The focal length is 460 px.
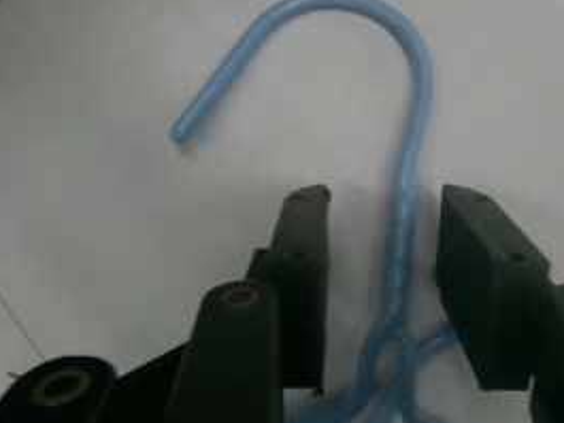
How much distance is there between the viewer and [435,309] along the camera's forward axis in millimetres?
106

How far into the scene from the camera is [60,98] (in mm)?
122

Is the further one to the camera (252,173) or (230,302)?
(252,173)

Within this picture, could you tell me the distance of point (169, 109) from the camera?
4.67 inches

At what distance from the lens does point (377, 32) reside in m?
0.11

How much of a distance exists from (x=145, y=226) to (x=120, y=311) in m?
0.02

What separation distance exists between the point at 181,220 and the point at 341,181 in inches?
1.56

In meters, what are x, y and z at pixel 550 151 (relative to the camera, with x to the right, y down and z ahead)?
(0.065, -0.015, 0.105)

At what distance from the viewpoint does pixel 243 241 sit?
113 mm

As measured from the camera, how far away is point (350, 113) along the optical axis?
0.11m

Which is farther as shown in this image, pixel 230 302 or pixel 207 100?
pixel 207 100

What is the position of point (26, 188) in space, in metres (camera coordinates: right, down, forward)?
(-0.062, -0.006, 0.121)

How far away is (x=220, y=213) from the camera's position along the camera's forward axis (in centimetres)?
11.5

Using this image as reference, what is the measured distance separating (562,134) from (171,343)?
107 millimetres

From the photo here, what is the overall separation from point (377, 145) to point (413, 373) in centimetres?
5.4

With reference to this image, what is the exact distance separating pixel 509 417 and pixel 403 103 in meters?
0.08

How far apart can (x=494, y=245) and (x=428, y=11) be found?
2.81 inches

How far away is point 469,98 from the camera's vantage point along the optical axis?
0.11 meters

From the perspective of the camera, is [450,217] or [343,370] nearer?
[450,217]

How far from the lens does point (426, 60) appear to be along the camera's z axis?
11.1cm

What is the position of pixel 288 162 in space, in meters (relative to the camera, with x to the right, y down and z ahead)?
(0.002, -0.012, 0.114)
